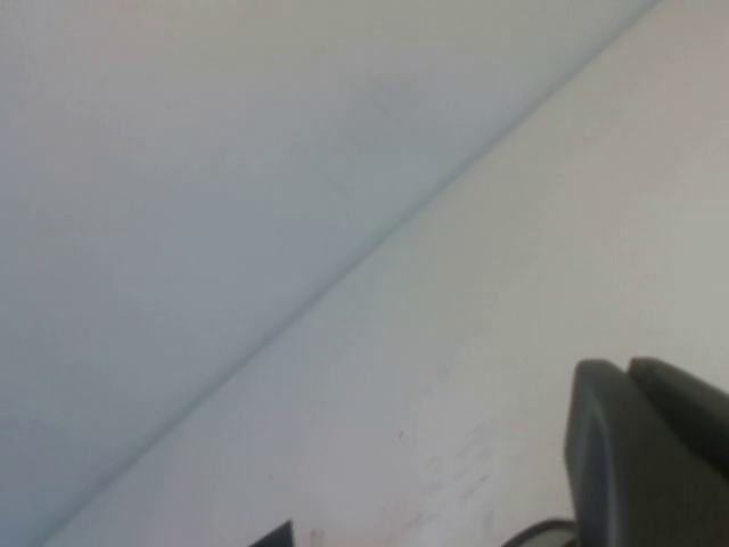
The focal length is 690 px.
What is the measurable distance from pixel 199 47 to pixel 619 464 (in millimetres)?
671

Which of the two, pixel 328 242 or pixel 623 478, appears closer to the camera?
pixel 623 478

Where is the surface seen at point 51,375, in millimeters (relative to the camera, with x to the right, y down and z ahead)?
(-365, 103, 820)

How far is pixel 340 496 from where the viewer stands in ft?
1.830

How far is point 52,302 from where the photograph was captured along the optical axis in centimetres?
77.0

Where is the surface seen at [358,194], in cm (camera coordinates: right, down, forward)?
(-0.5, -10.7, 78.3)

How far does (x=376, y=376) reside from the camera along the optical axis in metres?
0.646

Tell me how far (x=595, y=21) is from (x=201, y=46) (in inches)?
16.20

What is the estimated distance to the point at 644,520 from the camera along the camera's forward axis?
2.61 inches

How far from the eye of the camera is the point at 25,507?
0.943 meters

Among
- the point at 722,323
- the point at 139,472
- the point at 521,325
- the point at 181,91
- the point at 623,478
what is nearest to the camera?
the point at 623,478

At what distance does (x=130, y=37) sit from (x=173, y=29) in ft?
0.134

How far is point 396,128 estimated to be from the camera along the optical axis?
753 mm

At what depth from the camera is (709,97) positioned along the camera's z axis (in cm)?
54.8

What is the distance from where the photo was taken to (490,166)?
786 mm

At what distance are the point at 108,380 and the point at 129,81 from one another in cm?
35.9

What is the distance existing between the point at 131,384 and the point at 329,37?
0.470 m

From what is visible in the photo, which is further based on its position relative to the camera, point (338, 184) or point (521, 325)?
point (338, 184)

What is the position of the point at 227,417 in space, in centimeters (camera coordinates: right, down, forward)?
(-17.0, 16.3, 87.3)

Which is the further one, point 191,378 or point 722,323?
point 191,378

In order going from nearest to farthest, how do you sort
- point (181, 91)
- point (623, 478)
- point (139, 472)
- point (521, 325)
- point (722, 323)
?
point (623, 478), point (722, 323), point (521, 325), point (181, 91), point (139, 472)

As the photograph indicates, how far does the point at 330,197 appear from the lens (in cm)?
77.6

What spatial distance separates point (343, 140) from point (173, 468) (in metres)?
0.470
